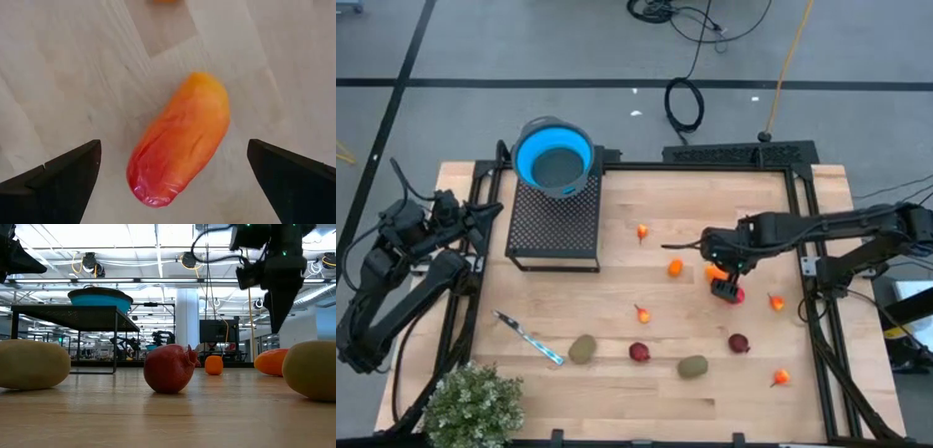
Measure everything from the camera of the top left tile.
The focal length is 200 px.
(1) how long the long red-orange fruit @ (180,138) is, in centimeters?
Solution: 11.2
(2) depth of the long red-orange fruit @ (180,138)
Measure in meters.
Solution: 0.145
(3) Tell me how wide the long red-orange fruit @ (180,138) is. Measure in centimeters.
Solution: 5.1
